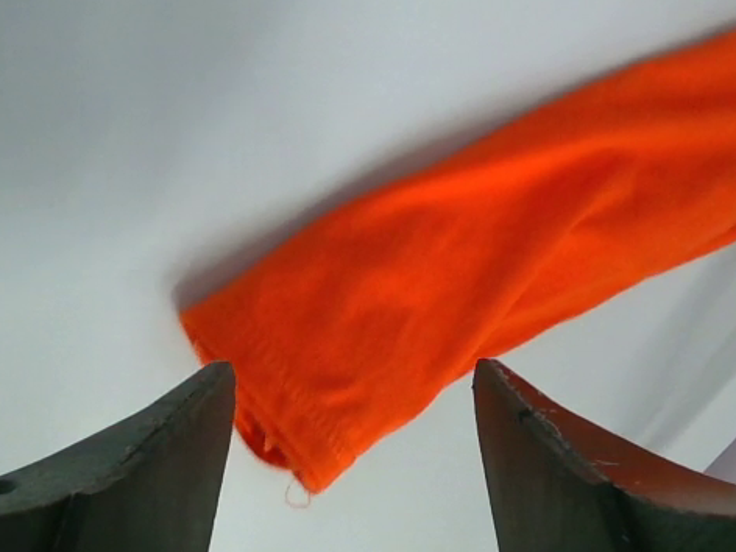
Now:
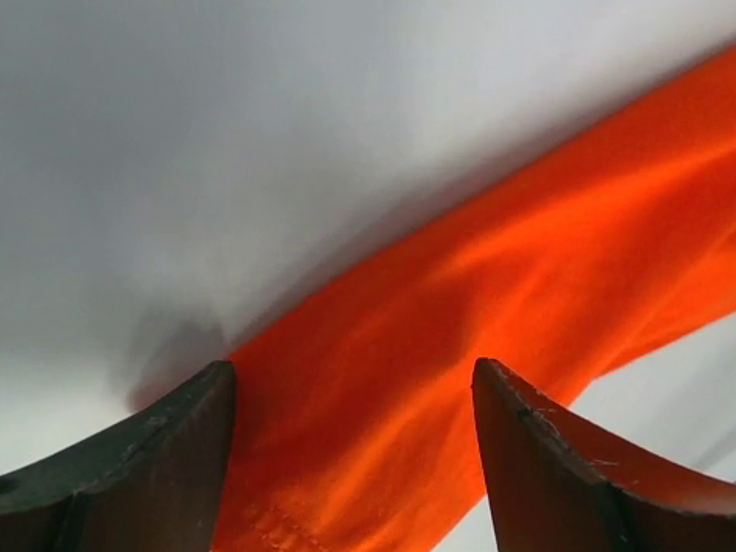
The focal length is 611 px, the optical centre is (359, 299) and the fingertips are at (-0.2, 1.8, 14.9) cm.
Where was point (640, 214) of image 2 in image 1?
[514, 197]
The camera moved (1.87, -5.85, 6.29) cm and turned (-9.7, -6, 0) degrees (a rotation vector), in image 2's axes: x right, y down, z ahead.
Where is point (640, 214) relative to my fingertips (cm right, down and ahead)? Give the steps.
Same point in image 1: (514, 197)
Lens distortion: small
Corrected for the turn = (514, 197) rotated by (9.7, 6, 0) degrees = (593, 81)
Disparity in y = 81 - 214 = -133 px
Pixels from centre = 81 - 299 = -218 px
Depth = (focal length * move down - pixels from centre * move ahead) / disparity = (611 * (-5.85) - (-218) * 6.29) / (-133) = (-3574.35 - (-1371.22)) / (-133) = -2203.13 / (-133) = 16.6 cm
Right of the camera = (x - centre x) * depth / focal length = (640 - 359) * 16.6 / 611 = 7.6 cm
Down from the camera = (y - centre y) * depth / focal length = (214 - 299) * 16.6 / 611 = -2.3 cm
Offset = (right, down, depth) - fingertips = (7.6, -2.3, 16.6) - (-0.2, 1.8, 14.9) = (7.8, -4.1, 1.7) cm
Between the fingers? no
